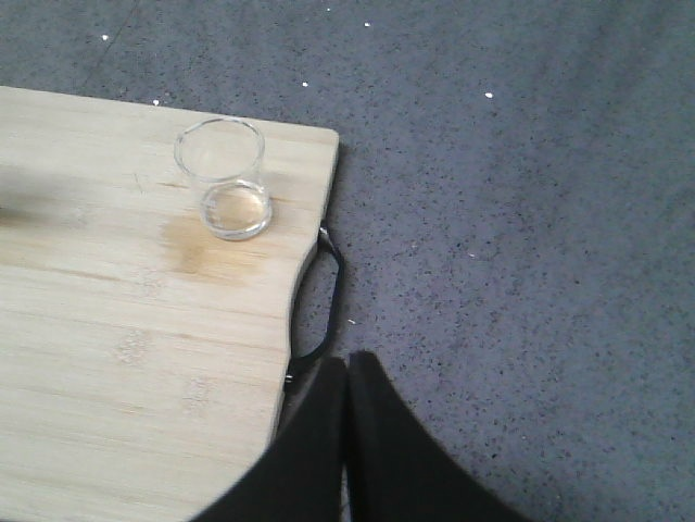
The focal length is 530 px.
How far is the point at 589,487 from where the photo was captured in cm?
27.3

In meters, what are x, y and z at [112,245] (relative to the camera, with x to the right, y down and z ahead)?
(-0.147, -0.003, 0.328)

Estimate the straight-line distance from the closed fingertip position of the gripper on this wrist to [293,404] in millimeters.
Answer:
185

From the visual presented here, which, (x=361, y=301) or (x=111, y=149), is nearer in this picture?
(x=361, y=301)

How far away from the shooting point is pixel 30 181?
1.166 ft

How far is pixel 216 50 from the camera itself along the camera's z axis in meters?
0.464

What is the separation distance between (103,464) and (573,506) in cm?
23.1

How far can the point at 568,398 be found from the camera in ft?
0.979

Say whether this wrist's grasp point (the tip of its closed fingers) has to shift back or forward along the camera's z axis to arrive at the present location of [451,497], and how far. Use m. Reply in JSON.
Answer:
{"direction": "back", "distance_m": 0.052}

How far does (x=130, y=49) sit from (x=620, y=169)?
41.1 cm

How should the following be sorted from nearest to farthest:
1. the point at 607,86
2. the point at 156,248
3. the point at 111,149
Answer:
the point at 156,248 → the point at 111,149 → the point at 607,86

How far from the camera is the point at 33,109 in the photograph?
1.289 feet

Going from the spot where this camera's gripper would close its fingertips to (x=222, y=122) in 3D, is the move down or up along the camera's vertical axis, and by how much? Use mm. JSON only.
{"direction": "up", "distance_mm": 110}

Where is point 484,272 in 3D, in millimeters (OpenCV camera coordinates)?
(86, 15, 343)

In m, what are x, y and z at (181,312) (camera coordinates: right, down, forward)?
(-0.096, 0.036, 0.302)

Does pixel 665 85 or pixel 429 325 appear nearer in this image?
pixel 429 325

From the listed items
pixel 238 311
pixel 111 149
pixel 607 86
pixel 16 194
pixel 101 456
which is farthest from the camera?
pixel 607 86

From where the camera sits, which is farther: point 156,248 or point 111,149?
point 111,149

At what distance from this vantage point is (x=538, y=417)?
0.958 ft

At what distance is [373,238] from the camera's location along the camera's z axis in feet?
1.168

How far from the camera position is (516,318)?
325 mm

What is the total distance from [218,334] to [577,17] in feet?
1.444

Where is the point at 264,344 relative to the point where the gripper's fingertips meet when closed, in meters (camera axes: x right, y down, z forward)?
(-0.049, 0.020, 0.175)

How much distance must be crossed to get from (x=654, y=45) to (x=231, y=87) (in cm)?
37.5

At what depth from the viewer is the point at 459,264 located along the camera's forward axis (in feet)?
1.134

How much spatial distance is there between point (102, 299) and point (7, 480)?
0.324 feet

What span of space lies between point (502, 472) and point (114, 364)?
0.690ft
